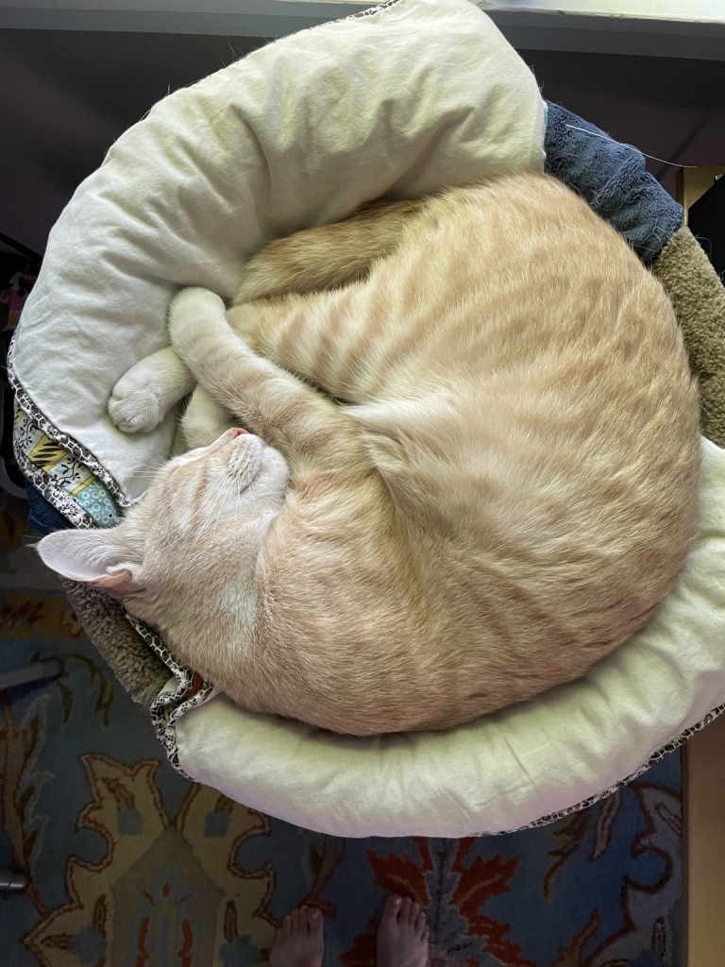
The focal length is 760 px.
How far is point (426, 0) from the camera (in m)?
0.484
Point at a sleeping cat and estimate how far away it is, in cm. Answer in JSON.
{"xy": [411, 462], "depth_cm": 46.7}
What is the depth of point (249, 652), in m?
0.463
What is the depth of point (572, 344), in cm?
43.6
